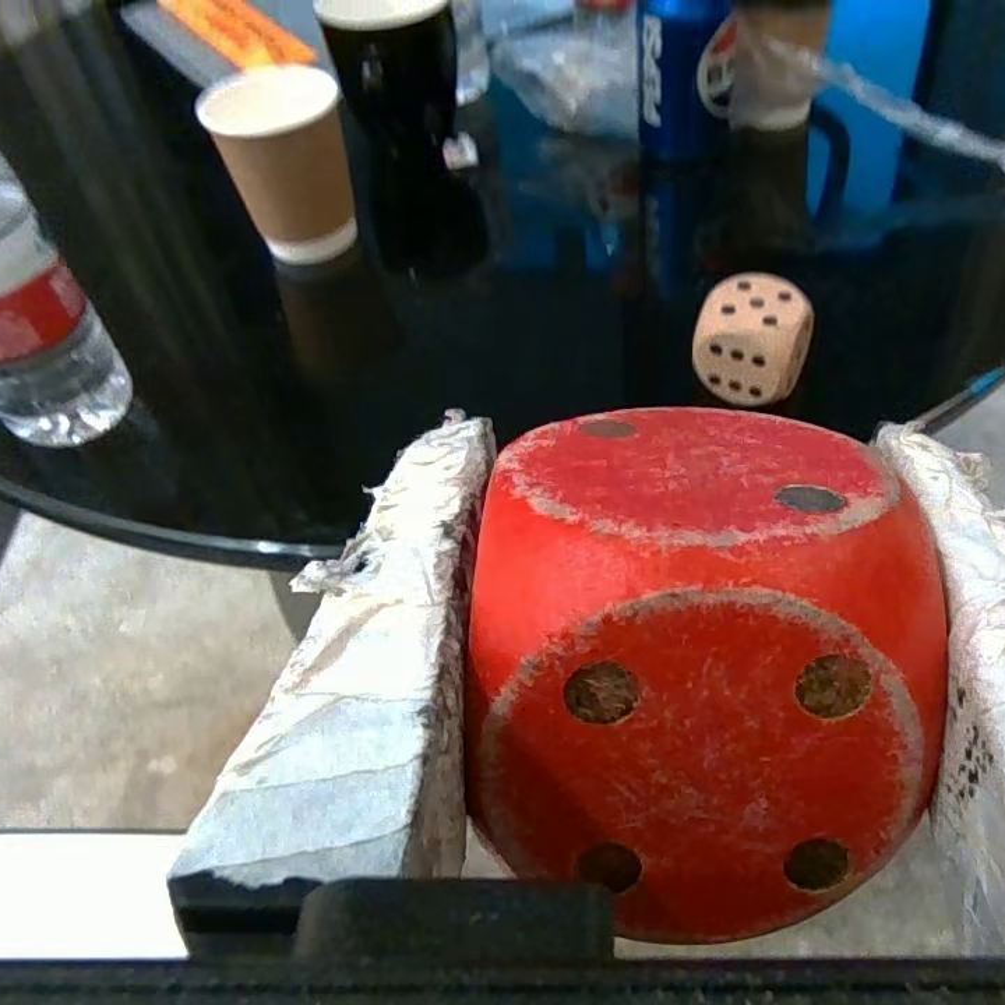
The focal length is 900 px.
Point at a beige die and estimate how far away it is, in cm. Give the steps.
Location: (754, 325)
Edge pixels: (698, 321), (805, 356)
Apparent span = √((805 − 698)² + (356 − 321)²) = 113 px
Physical span ≈ 5.6 cm
Depth = focal length × physical span ÷ apparent span = 900 × 5.6 ÷ 113 = 44.6 cm
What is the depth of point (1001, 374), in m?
0.488
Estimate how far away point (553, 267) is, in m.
0.567
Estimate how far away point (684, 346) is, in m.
0.510
